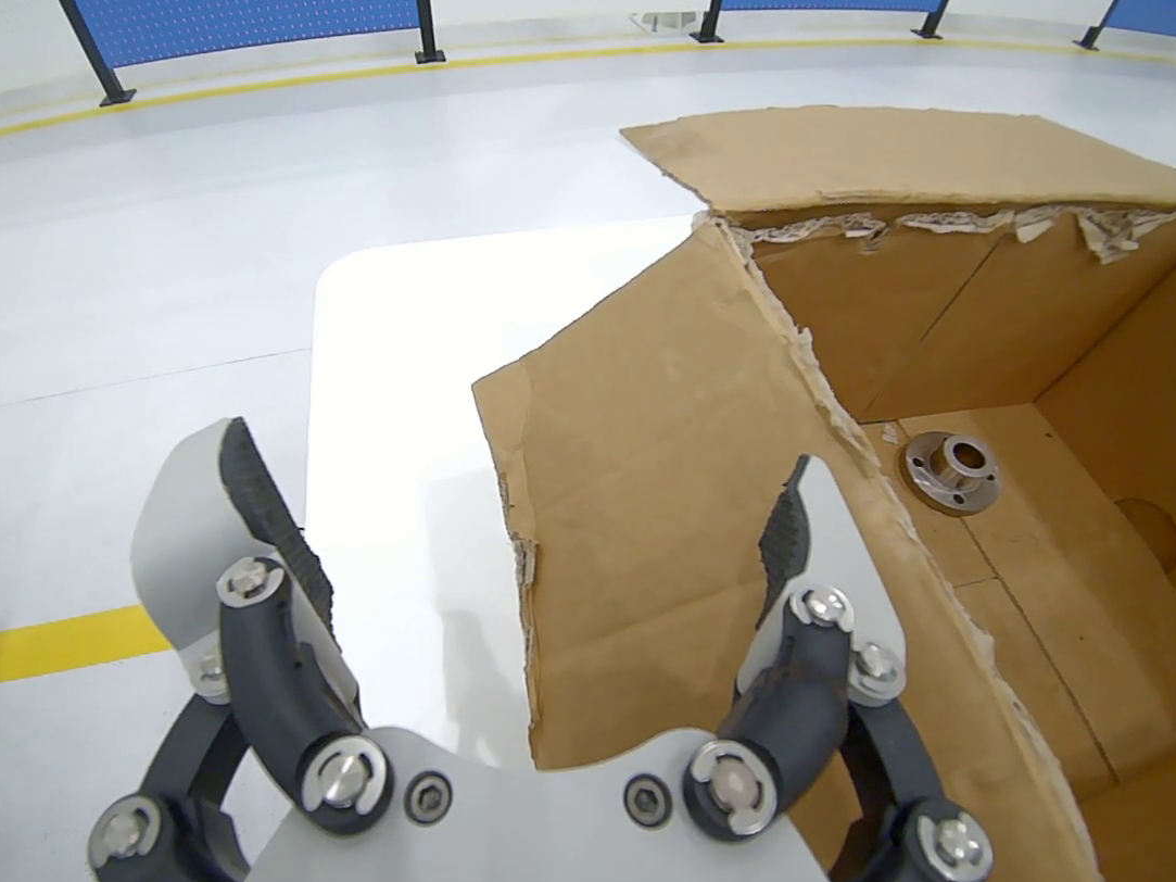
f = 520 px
<question>will need to grip the small metal flange hub seen at (x=951, y=471), how wide is it
Give it in cm. Leave out the unit.</question>
<answer>6.3</answer>
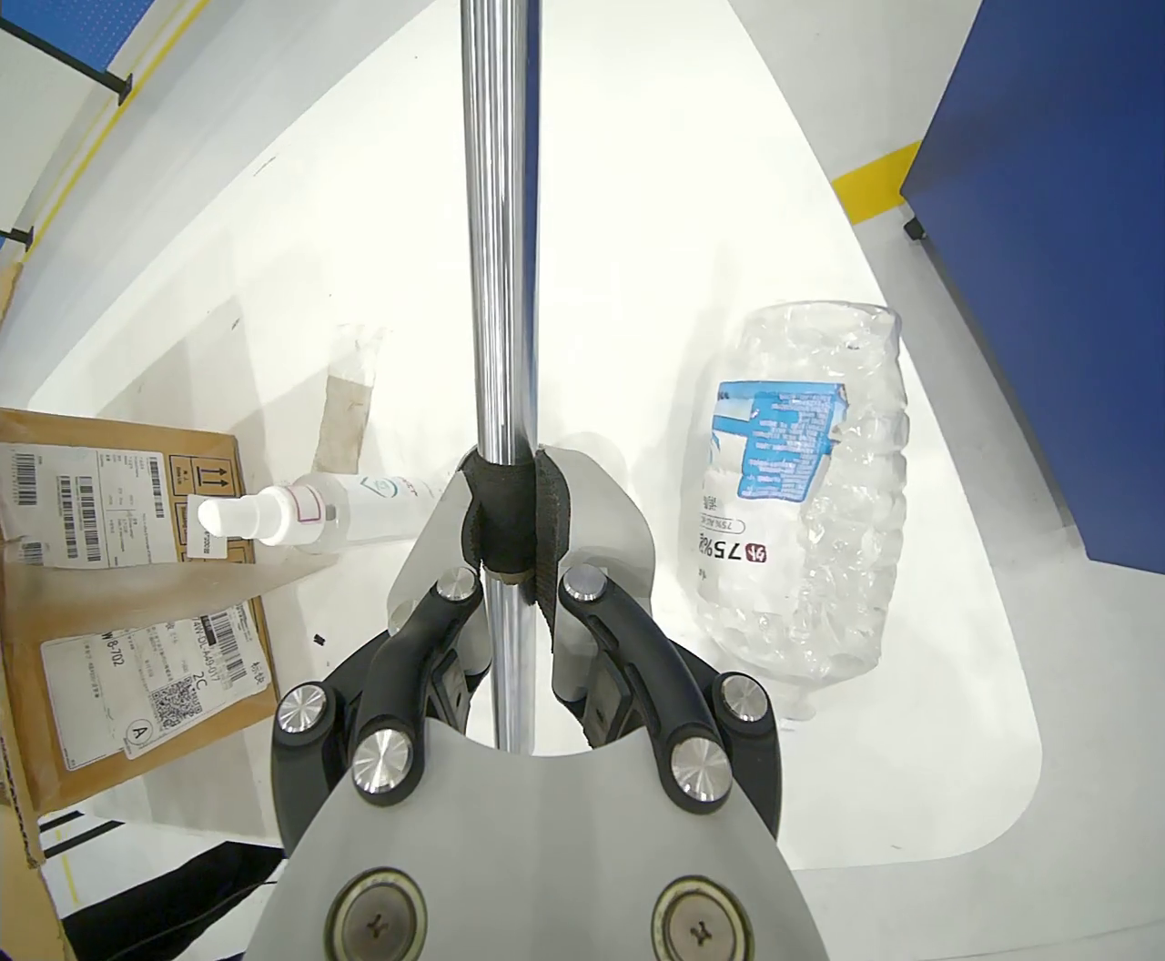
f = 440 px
<question>will need to grip the blue label, how wide is it
Give it in cm. Leave out the unit.</question>
<answer>4.3</answer>
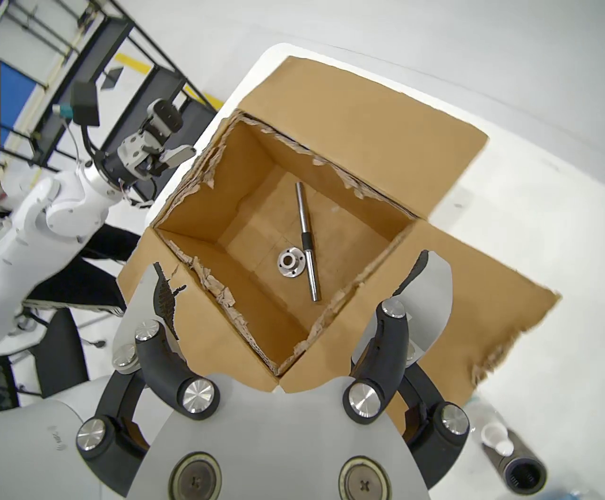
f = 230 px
<question>will need to grip the round metal flange seen at (x=290, y=261), how wide is it
Give it in cm. Leave out the unit.</question>
<answer>5.2</answer>
